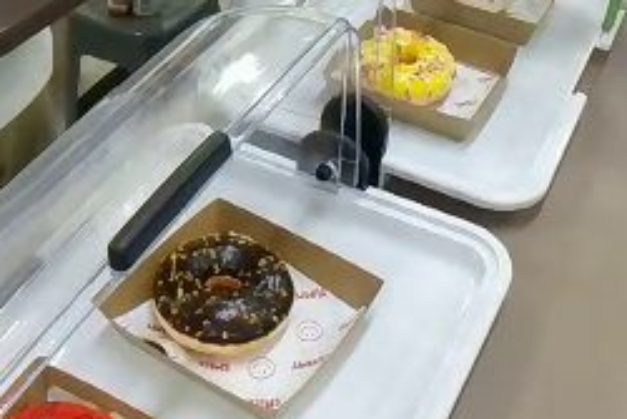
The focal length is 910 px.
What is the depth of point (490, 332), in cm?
62.2
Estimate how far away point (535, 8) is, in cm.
92.0
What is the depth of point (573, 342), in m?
0.626
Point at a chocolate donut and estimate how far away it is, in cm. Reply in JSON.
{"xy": [224, 294], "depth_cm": 57.9}
